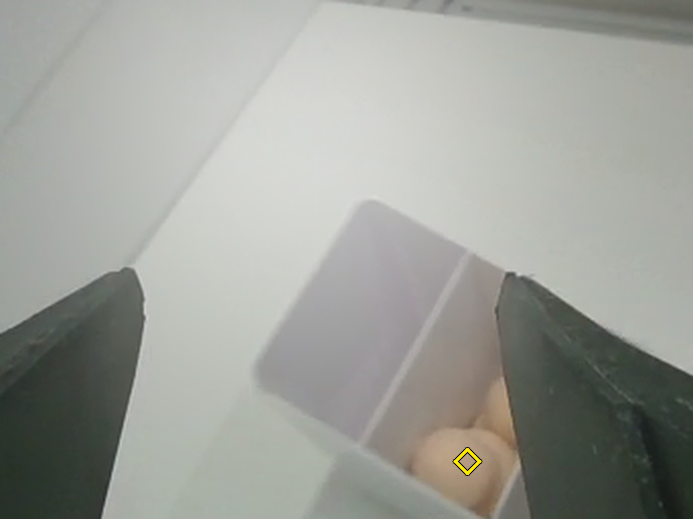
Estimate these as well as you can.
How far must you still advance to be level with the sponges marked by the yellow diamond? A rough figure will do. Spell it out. forty millimetres
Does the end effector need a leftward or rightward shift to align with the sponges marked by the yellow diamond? right
